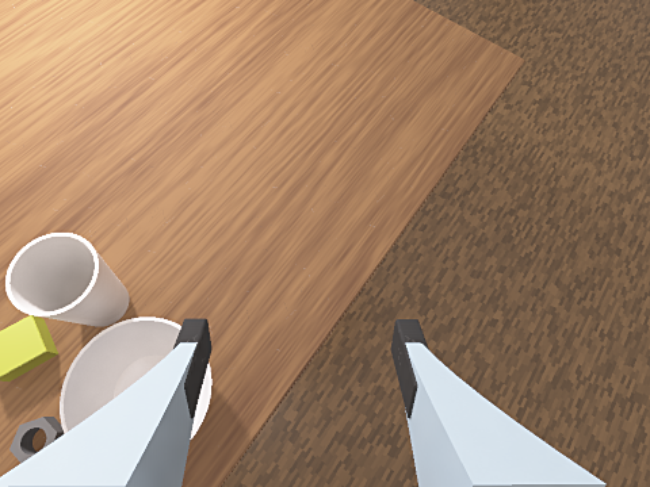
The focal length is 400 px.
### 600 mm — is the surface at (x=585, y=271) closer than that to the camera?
no

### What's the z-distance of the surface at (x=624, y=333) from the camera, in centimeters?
114.4 cm

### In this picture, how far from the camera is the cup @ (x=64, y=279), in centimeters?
35.3 cm

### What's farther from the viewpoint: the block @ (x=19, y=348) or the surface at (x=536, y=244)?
the surface at (x=536, y=244)

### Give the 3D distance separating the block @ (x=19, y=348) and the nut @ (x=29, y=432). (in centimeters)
7.1 cm

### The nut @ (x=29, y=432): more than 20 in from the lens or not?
no

